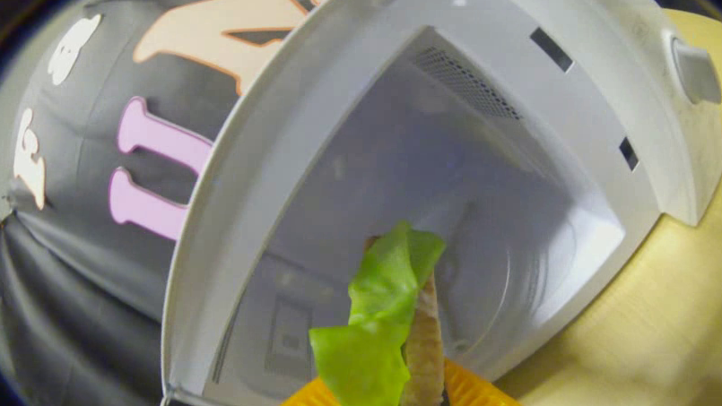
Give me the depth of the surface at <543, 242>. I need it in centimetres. ~18.5 centimetres
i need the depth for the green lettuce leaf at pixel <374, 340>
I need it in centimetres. ~8.8 centimetres
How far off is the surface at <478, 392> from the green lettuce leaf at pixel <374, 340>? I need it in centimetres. ~5.0 centimetres
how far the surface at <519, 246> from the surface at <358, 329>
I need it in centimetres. ~17.1 centimetres
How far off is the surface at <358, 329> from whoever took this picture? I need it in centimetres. ~9.0 centimetres
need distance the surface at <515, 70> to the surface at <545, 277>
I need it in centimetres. ~16.0 centimetres
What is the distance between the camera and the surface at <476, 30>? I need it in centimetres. ~7.7 centimetres
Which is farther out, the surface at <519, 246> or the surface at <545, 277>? The surface at <519, 246>
